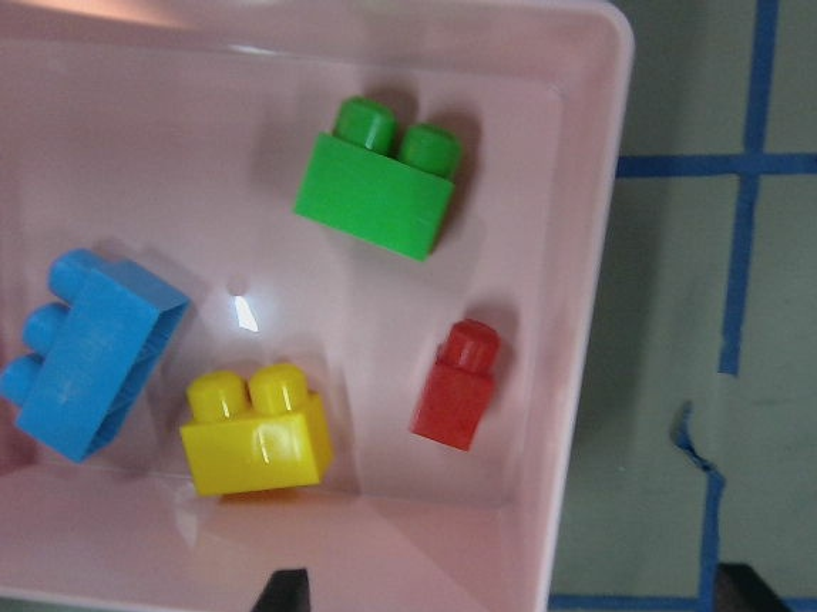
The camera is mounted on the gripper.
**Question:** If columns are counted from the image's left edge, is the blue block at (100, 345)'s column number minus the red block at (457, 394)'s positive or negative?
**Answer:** negative

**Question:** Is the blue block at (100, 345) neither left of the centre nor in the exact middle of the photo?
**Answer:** no

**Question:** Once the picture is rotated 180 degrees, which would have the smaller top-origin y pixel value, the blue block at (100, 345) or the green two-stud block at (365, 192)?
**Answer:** the blue block

